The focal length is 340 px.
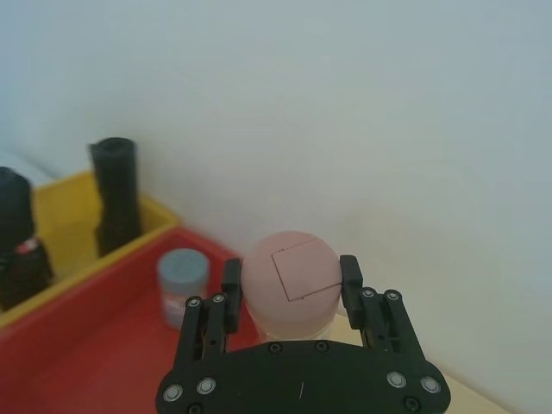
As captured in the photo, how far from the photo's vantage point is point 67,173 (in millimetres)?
556

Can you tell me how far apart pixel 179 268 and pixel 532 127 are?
311mm

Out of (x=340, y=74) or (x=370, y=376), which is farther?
(x=340, y=74)

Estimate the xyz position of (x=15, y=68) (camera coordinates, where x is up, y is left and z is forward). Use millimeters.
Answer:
(214, 405, 519)

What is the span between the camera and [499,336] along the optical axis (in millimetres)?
269

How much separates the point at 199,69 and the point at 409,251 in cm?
26.1

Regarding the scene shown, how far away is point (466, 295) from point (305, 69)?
22.4 centimetres

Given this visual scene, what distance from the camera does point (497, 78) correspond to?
210mm

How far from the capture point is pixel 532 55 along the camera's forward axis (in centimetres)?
19.7

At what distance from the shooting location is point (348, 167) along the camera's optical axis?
286 mm

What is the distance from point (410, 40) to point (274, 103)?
0.120 meters

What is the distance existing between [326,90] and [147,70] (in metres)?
0.217

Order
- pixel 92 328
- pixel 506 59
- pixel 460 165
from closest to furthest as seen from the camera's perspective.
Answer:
1. pixel 506 59
2. pixel 460 165
3. pixel 92 328

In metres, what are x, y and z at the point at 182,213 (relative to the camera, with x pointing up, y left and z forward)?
(-0.009, 0.122, 0.436)

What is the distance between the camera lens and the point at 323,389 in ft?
0.318

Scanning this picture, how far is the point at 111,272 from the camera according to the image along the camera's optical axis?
34.2 cm

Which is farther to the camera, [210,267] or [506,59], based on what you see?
[210,267]

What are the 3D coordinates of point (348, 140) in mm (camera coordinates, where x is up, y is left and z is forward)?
(55, -58, 277)

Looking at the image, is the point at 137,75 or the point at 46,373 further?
the point at 137,75

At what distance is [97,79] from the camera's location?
42.5 cm

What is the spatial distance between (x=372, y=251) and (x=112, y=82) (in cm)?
36.2

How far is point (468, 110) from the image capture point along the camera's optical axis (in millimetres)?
225

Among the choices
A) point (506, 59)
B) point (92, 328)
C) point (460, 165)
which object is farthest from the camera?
point (92, 328)
